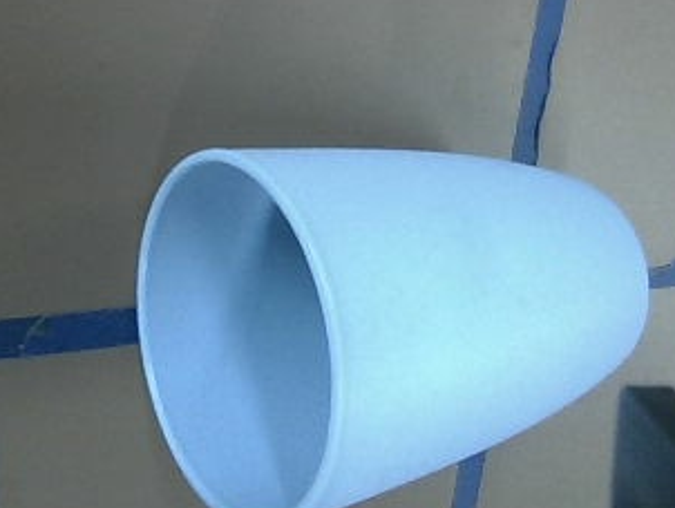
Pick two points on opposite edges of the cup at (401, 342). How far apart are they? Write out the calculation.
Actual size ~ 11.1 cm
Edges: (141, 342), (635, 342)
Size in pixels = 635 - 141 = 494 px
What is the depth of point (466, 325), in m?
0.192
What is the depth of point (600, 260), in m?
0.226
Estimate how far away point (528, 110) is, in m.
0.271
